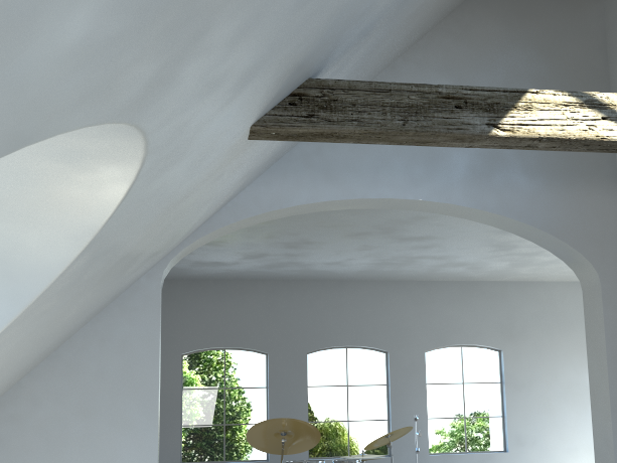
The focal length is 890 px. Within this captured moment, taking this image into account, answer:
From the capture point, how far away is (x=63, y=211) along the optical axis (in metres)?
3.28

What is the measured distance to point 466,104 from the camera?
400cm

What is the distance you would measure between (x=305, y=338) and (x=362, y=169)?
5.19 m

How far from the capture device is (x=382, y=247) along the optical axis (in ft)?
27.5

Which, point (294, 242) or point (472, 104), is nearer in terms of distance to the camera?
point (472, 104)

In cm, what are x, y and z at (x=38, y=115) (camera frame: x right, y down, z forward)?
(-61, -26, 207)

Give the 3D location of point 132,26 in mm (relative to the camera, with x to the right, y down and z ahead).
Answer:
(-395, -461, 2055)

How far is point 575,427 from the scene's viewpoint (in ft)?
33.9

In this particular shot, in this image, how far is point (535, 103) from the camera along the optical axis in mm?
4053

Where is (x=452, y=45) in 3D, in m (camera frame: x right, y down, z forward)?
(0.88, -1.14, 5.44)

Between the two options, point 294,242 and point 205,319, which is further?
point 205,319

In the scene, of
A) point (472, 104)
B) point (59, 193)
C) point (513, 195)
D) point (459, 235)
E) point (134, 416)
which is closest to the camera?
point (59, 193)

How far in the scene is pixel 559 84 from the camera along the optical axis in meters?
5.49

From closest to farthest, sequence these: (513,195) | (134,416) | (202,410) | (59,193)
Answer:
(59,193) < (134,416) < (513,195) < (202,410)

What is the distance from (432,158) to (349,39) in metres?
1.53

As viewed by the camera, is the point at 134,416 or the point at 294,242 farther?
the point at 294,242

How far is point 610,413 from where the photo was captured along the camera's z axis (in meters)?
5.09

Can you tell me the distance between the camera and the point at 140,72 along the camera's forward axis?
91.8 inches

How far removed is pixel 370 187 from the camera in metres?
5.18

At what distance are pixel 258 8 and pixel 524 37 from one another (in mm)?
3319

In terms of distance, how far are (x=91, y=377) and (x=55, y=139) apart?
86.6 inches

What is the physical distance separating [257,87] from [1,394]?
2.29 meters

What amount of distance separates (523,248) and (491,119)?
4758 mm
